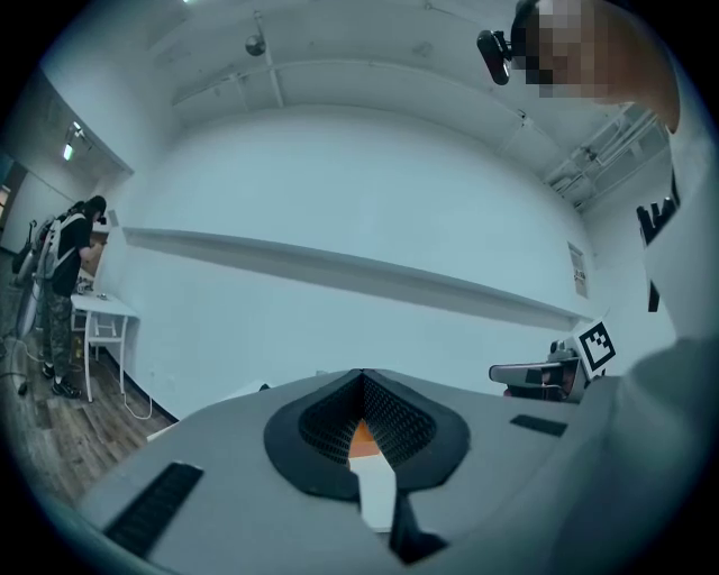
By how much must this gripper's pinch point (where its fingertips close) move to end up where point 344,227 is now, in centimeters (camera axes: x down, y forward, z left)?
(-37.2, 77.5, 9.6)

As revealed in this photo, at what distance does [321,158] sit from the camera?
3.254 feet

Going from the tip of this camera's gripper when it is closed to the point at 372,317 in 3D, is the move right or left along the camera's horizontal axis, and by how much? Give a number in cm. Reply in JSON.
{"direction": "right", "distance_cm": 6.0}

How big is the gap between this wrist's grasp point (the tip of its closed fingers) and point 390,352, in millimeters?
886

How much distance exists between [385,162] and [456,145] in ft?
2.612

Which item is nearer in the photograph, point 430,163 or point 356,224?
point 356,224

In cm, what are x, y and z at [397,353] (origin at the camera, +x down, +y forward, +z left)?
(38.3, 92.0, -20.8)

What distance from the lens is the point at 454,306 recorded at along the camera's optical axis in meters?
0.996

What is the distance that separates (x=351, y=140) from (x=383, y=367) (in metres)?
1.578

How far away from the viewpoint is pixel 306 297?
3.167ft

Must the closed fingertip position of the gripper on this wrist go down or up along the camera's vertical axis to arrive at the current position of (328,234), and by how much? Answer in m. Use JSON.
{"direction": "up", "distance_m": 0.331}

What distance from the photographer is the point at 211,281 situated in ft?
3.110

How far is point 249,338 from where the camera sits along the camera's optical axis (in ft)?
2.928

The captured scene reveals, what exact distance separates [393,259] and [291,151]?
110.7 cm

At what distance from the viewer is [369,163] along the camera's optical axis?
1.000 metres

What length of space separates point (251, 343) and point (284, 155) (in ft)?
4.271

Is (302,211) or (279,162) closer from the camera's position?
(302,211)

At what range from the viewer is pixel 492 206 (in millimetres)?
1003

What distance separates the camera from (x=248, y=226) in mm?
862

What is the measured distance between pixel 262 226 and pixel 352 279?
61.1 cm

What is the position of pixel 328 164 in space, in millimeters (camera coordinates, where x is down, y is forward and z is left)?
(-816, 983, 214)

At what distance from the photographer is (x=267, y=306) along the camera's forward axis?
3.089 ft

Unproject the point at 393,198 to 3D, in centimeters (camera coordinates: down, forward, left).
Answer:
(-53.2, 94.6, -20.0)

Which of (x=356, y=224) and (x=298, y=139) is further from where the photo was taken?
(x=298, y=139)

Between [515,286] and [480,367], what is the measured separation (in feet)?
1.894
